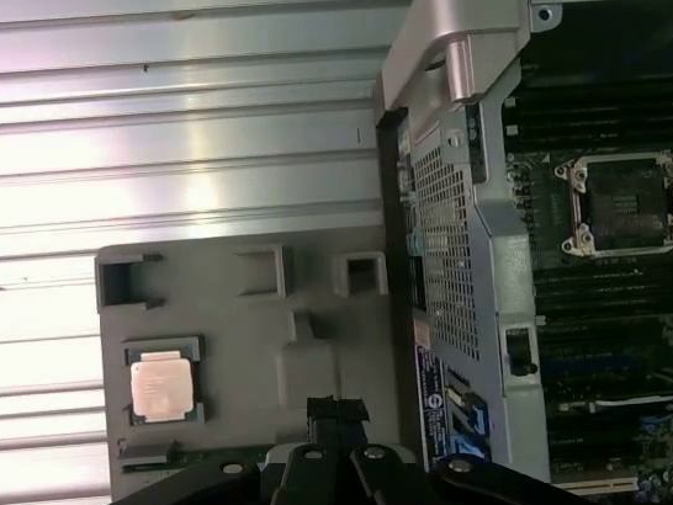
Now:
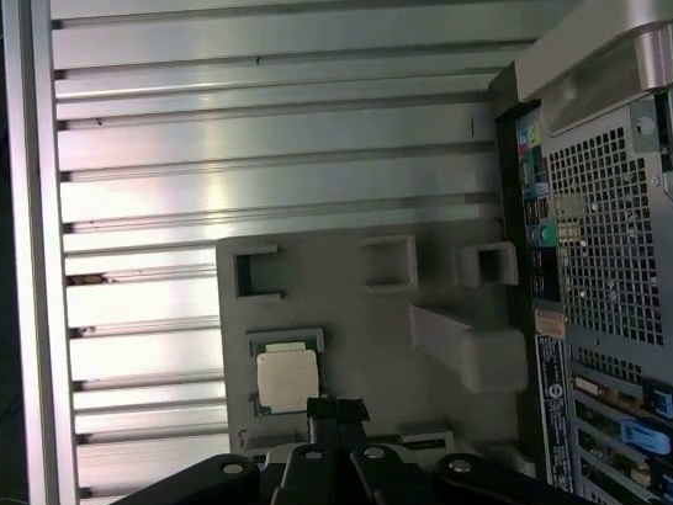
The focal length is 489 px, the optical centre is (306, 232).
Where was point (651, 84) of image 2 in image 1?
[458, 95]
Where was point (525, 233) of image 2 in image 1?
[406, 242]
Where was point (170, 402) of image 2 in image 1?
[51, 410]
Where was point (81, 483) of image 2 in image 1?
out of view
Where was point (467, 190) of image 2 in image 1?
[355, 197]
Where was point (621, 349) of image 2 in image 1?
[459, 362]
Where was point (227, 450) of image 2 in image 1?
[107, 459]
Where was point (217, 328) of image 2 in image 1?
[97, 336]
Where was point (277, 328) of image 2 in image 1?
[154, 336]
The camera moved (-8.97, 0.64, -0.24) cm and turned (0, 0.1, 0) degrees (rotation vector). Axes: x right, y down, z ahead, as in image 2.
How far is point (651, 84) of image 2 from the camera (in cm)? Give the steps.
In image 1: (458, 95)
Lens distortion: small
Corrected for the turn = (458, 95) rotated by (0, -0.1, 0) degrees = (457, 95)
Disparity in x = 457 - 651 = -194 px
Pixels from centre = 457 - 306 = 151 px
Depth = (focal length × move right - pixels from centre × move ahead) / disparity = (489 × (-8.97) - 151 × (-0.24)) / (-194) = (-4386.33 - (-36.24)) / (-194) = -4350.09 / (-194) = 22.4 cm
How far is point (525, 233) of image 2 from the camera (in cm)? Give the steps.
In image 1: (406, 242)
Lens distortion: small
Corrected for the turn = (406, 242) rotated by (0, -0.1, 0) degrees = (405, 242)
Disparity in x = 405 - 525 = -120 px
Pixels from centre = 405 - 306 = 99 px
Depth = (focal length × move right - pixels from centre × move ahead) / disparity = (489 × (-8.97) - 99 × (-0.24)) / (-120) = (-4386.33 - (-23.76)) / (-120) = -4362.57 / (-120) = 36.4 cm
